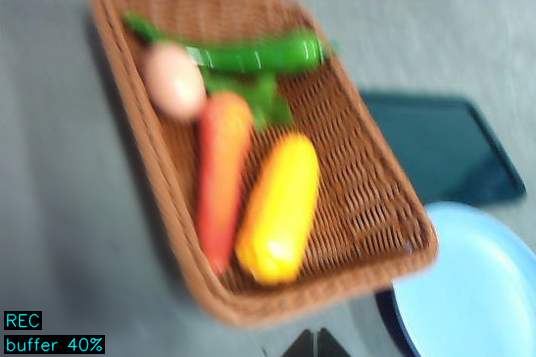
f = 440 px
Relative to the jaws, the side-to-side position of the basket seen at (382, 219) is 2.1 inches right.
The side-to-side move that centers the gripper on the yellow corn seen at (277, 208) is 1.1 inches left.
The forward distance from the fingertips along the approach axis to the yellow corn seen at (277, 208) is 7.3 inches.
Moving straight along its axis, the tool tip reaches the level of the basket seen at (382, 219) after 9.6 inches.
